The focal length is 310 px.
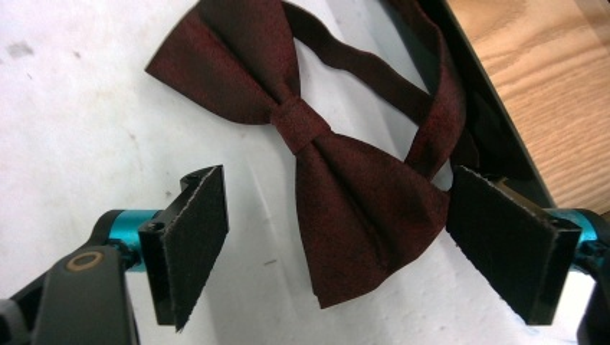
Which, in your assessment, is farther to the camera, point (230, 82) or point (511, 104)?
point (511, 104)

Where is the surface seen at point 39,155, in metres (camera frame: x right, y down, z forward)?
(-0.098, -0.006, 0.115)

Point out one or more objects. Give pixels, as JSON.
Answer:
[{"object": "plain dark red bow tie", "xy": [317, 154]}]

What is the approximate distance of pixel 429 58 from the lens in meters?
0.128

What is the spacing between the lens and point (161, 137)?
12.1cm

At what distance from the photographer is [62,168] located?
11.5cm

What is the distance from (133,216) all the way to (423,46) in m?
0.123

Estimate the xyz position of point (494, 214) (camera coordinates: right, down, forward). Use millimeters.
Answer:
(47, 11, 76)

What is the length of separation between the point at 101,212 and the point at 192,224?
0.205 ft

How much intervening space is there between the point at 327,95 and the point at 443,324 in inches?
3.92

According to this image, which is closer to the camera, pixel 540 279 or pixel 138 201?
pixel 540 279

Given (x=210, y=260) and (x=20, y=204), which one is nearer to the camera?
(x=210, y=260)

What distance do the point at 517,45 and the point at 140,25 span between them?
0.161 metres

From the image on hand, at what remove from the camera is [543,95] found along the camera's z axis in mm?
130

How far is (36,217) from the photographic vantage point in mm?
110

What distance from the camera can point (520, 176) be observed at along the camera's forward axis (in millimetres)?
104

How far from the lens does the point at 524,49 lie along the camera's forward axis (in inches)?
5.28

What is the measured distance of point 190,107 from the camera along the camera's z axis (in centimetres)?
12.4
